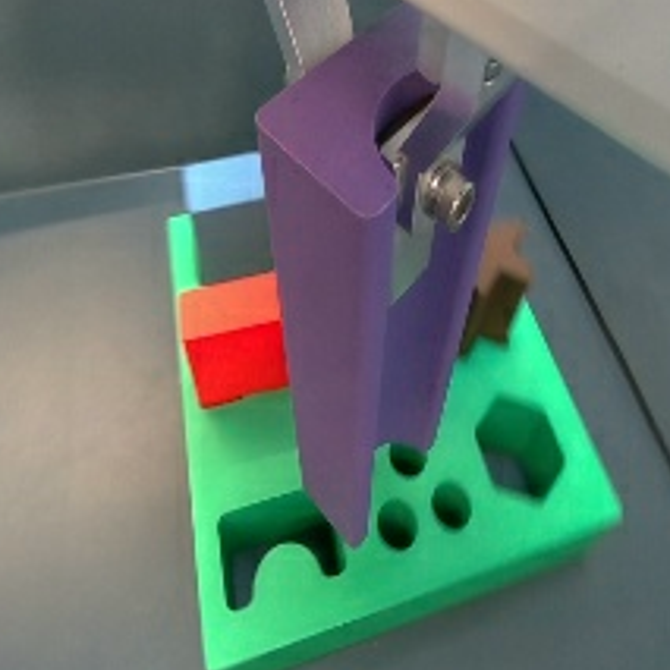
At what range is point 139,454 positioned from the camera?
1.076 feet

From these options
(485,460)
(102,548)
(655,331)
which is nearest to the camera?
(102,548)

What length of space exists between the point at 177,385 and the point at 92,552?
0.315 ft

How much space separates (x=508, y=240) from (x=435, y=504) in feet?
0.410

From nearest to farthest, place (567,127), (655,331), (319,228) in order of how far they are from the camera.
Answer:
(319,228) < (655,331) < (567,127)

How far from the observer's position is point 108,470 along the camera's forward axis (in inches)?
12.69

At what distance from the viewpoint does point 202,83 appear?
0.420 m

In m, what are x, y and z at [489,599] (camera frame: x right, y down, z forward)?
(0.094, 0.121, 0.296)

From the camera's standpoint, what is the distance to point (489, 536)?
0.262 m

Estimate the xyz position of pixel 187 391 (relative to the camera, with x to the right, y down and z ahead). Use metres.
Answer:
(-0.088, 0.025, 0.293)

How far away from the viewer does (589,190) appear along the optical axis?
1.347 ft

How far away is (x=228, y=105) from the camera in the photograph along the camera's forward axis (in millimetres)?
434

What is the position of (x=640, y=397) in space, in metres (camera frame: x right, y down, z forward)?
(0.226, 0.035, 0.357)

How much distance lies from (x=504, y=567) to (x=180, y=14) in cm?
37.8

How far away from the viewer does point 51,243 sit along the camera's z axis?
0.404 meters

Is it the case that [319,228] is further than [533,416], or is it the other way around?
[533,416]

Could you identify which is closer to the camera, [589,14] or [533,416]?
[589,14]

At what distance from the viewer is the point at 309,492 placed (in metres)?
0.229

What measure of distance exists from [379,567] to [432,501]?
0.049m

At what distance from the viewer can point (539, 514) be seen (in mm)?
268

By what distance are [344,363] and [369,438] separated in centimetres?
3.3

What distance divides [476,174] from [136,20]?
0.341 meters

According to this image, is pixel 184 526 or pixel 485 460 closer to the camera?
pixel 184 526
